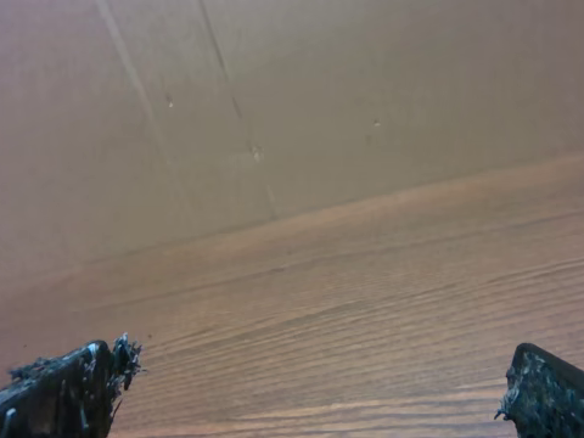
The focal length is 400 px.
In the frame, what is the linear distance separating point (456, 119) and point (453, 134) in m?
0.021

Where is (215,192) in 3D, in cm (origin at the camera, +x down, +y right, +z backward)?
(-4.3, -12.3, -65.8)

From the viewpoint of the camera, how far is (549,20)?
18.88 inches

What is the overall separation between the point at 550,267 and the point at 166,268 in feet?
1.689

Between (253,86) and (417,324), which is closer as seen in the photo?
(417,324)

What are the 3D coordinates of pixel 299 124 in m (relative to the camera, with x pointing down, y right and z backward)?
(-0.140, 0.013, -0.589)

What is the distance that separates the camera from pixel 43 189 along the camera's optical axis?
70.3 cm

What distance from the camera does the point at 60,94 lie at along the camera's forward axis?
2.054 ft

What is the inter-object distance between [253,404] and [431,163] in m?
0.423

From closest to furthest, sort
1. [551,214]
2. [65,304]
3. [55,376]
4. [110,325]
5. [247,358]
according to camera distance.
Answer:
[55,376]
[247,358]
[551,214]
[110,325]
[65,304]

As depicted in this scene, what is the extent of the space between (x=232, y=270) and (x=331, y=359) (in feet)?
0.788

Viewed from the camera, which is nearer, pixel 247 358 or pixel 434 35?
pixel 247 358

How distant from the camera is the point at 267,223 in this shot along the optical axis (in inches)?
25.79

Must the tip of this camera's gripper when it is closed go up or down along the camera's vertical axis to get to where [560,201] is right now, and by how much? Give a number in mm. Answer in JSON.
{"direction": "up", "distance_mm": 55}

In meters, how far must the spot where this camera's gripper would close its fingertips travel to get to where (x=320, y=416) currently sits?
0.234

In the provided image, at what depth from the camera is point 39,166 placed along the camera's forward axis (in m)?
0.684

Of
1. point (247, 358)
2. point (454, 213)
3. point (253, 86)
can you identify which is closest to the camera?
point (247, 358)

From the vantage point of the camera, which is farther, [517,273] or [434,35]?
[434,35]

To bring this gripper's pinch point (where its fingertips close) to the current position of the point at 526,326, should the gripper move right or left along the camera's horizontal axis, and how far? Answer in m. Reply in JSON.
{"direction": "right", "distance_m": 0.181}

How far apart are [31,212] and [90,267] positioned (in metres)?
0.139

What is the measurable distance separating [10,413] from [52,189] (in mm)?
737

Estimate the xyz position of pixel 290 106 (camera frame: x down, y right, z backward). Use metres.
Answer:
(-0.165, -0.002, -0.580)

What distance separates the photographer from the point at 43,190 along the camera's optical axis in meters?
0.704

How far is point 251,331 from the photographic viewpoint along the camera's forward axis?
0.416 m

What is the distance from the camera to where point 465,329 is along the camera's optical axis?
12.72 inches

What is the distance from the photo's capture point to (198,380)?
14.95 inches

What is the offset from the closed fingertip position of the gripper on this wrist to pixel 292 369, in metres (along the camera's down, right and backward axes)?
(0.099, -0.005, -0.256)
